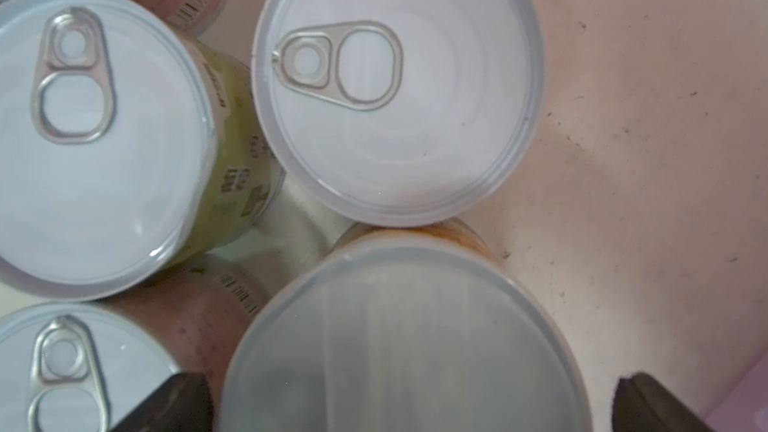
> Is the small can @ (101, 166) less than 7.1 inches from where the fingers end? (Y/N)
Y.
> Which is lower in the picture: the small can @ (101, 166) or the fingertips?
The fingertips.
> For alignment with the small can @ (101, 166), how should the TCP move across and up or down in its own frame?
Left 3.3 inches and up 1.4 inches.
